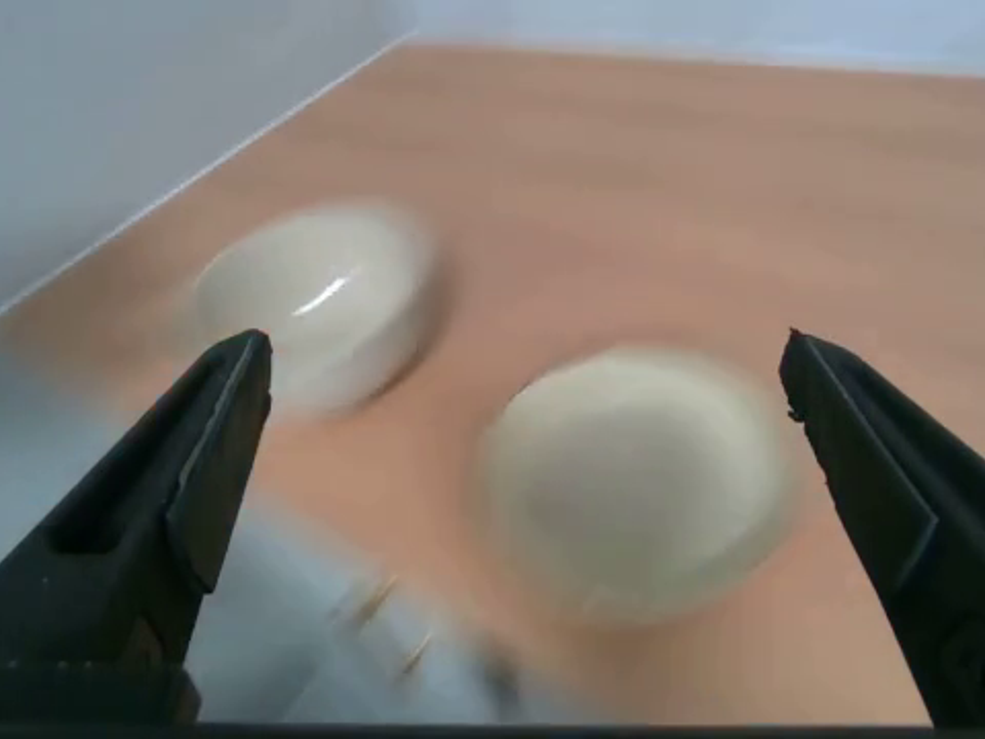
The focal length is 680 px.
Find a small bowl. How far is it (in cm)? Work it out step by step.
Position in the image: (633, 460)
Opposite edges: (486, 518), (781, 453)
Size in pixels = √((781 - 486)² + (518 - 453)²) = 302 px
True size ≈ 15.1 cm
Depth = focal length · true size / size in pixels = 680 · 15.1 / 302 = 34.0 cm
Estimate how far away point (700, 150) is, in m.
0.582
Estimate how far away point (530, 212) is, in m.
0.545
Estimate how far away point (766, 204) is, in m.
0.509
